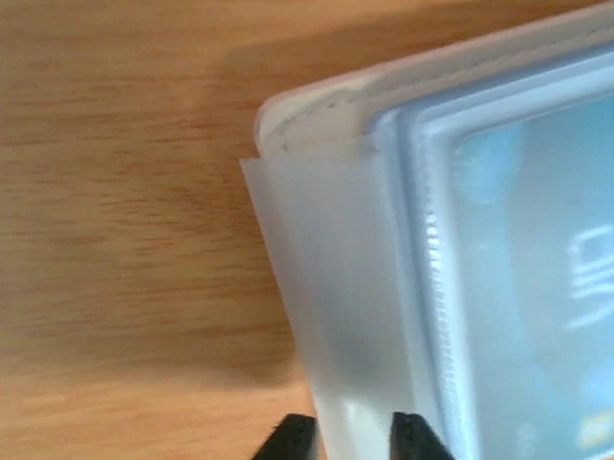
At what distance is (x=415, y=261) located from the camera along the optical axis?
8.2cm

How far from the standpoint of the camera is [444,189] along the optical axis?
7.6 centimetres

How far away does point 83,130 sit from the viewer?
0.08m

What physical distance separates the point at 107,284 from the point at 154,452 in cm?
4.2

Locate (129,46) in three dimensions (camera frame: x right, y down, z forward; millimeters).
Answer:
(-23, -24, 72)

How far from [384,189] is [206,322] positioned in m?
0.04

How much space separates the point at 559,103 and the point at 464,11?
1.9 cm

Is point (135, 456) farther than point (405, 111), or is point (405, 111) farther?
point (135, 456)

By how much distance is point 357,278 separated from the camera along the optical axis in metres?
0.09

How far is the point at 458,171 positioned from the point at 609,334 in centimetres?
4.9

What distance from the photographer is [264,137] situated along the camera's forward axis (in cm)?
7.8

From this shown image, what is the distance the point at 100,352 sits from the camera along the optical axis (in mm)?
94

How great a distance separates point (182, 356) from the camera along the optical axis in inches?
3.84

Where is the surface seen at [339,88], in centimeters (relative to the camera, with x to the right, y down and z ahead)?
(0.5, -2.0, 7.5)

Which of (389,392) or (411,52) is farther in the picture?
(389,392)

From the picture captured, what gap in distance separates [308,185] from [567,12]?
0.05m

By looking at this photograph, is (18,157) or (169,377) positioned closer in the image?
(18,157)

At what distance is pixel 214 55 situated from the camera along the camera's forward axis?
0.07 meters

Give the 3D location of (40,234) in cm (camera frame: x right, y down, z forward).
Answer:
(-4.0, 0.1, 8.3)

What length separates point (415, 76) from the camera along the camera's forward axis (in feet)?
0.25

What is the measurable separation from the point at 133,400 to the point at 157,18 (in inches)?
2.69
